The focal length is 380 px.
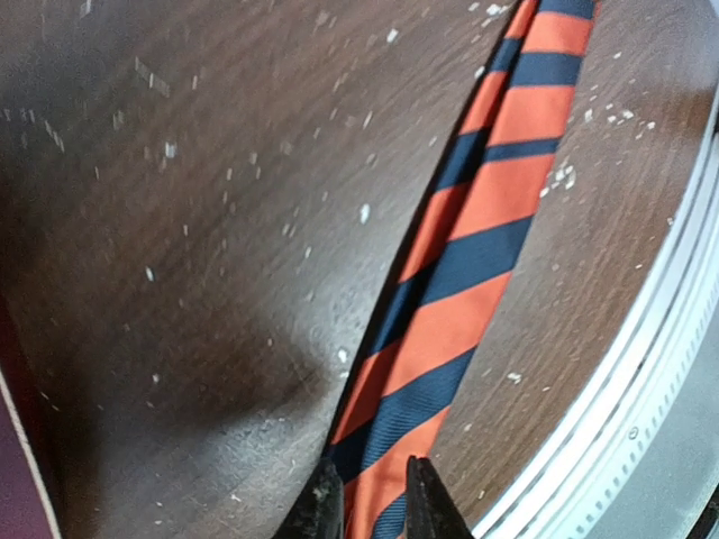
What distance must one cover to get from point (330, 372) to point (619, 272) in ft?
0.566

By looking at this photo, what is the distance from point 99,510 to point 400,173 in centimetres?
17.6

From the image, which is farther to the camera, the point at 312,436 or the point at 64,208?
the point at 312,436

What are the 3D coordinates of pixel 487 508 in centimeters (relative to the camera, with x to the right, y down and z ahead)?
(6.2, 12.1, 16.9)

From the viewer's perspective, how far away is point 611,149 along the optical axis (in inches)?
6.97

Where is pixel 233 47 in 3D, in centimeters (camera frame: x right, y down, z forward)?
(-4.7, -7.9, 10.6)

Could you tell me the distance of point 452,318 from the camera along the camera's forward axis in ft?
0.464

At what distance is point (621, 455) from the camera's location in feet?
0.692

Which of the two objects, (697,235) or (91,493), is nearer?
(91,493)

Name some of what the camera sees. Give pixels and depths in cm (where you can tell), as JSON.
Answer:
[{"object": "tie", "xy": [472, 247]}, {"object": "bench", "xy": [202, 281], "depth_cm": 11.2}]

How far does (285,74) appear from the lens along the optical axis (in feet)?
0.374

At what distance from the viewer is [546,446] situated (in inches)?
7.07

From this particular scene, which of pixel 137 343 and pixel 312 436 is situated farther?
pixel 312 436

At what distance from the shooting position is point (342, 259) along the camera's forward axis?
0.128 m

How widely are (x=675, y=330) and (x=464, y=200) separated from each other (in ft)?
0.742

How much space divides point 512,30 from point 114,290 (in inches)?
7.75

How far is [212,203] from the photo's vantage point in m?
0.111

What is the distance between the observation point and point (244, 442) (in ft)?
0.400
